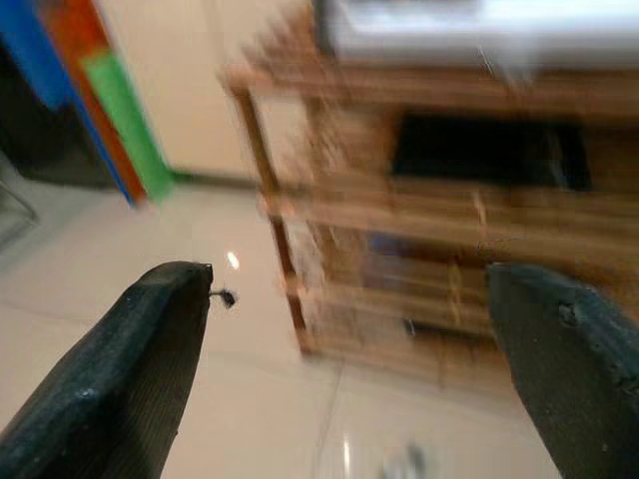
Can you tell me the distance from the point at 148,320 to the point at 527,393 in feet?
0.250

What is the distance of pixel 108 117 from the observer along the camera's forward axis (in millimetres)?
1084

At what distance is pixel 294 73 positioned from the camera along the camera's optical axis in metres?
0.431

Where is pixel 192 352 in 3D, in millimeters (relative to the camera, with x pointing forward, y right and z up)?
(88, -28, -26)

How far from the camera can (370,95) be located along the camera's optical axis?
40.3 cm

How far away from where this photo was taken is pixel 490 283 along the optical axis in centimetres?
10.0

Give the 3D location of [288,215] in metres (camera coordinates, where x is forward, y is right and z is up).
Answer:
(0.565, -0.043, 0.026)

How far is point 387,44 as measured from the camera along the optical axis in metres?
0.410

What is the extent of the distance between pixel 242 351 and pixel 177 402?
85.1 cm

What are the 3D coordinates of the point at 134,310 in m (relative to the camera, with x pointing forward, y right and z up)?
(0.069, -0.032, -0.013)

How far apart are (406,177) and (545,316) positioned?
1.623 feet

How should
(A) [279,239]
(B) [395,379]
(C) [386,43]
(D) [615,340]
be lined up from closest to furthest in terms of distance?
(D) [615,340], (C) [386,43], (A) [279,239], (B) [395,379]

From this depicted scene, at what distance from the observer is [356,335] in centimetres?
86.8

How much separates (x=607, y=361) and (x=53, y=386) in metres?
0.082

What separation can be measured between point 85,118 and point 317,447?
0.992 metres

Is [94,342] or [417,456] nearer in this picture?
[94,342]

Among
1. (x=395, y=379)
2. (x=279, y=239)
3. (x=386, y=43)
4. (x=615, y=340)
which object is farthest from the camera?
(x=395, y=379)

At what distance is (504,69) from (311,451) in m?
0.702

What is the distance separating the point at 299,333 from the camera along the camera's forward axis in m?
0.825

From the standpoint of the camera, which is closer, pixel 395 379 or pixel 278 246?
pixel 278 246

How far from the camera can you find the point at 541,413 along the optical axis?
7.8 centimetres

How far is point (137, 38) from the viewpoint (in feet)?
3.170

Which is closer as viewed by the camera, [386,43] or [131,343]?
[131,343]
